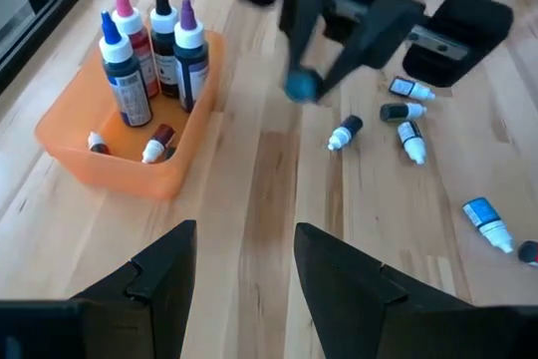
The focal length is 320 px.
<question>Determine the lateral and vertical displacement of the end effector required to align it with the orange tray at (84, 110) in the end effector's frame. Answer in a sentence.</question>
<answer>That's 15.3 cm left and 1.2 cm up.</answer>
<question>Figure out the distance from the fingertips to the white cap at (154, 148). Tell me briefly.</question>
<answer>About 23.2 cm straight-line.</answer>
<question>The orange tray at (84, 110) — how far ahead of the fingertips along the approach axis? Tell me briefly.</question>
<answer>Looks like 24.0 cm.</answer>
